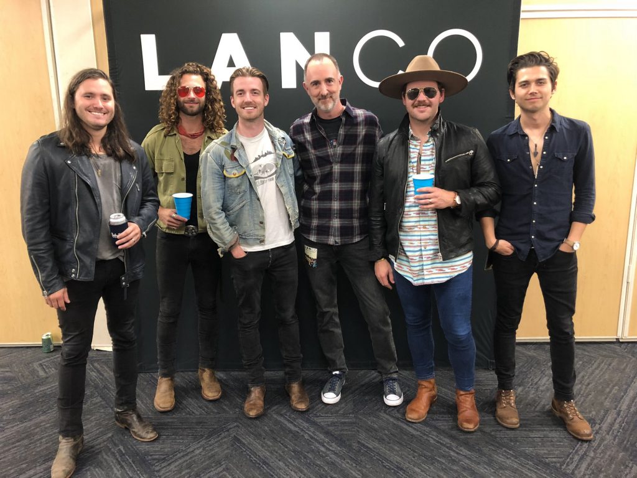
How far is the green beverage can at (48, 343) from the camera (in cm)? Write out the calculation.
Edge pixels: (45, 333), (48, 353)
Real span ≈ 15.7 cm
Span in the image = sqrt((48 - 45)^2 + (353 - 333)^2) = 20 px
Focal length ≈ 450 px
Distance from the camera = focal length * real span / span in the image = 450 * 15.7 / 20 = 353.2 cm
